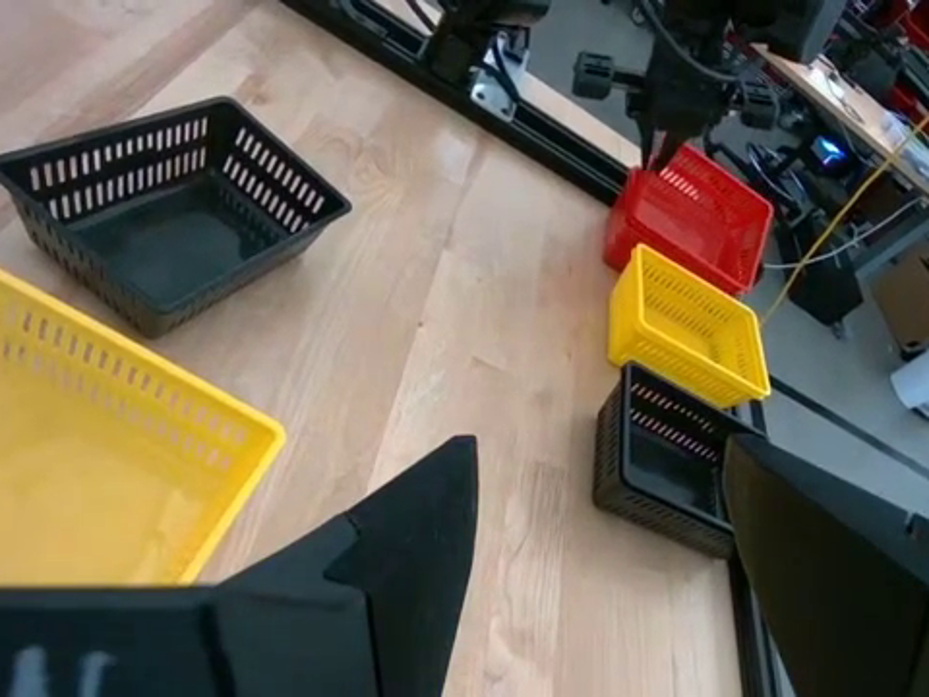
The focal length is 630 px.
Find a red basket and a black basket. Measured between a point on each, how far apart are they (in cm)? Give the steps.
Red basket: pixel (686, 212), depth ≈ 72.4 cm
Black basket: pixel (171, 202), depth ≈ 39.9 cm
Offset across the image ≈ 41.0 cm
Depth offset = 72.4 − 39.9 = 32.5 cm
Total distance = √(offset across the image² + depth offset²) = √(41.0² + 32.5²) = 52.3 cm
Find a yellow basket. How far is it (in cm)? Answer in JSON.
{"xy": [97, 457], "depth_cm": 29.7}
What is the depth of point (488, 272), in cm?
53.7
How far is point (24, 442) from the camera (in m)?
0.284
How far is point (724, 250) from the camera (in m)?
0.722
